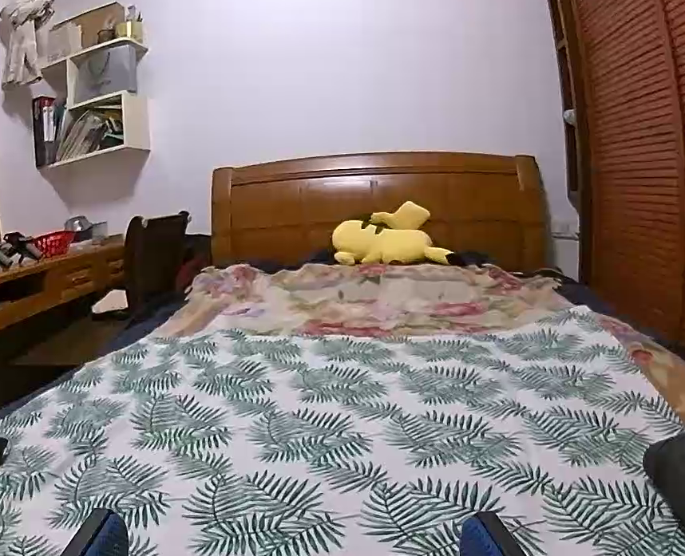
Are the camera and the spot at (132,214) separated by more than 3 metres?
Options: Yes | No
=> No
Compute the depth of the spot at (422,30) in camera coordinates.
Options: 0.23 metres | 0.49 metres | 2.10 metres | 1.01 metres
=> 2.10 metres
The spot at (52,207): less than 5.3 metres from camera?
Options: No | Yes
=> Yes
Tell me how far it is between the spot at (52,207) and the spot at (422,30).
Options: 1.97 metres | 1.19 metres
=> 1.97 metres
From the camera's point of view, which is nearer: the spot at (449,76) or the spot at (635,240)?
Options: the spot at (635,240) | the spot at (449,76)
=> the spot at (635,240)
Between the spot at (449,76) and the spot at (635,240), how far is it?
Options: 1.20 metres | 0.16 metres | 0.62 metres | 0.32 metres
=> 1.20 metres
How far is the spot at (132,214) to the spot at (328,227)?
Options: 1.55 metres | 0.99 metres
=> 0.99 metres
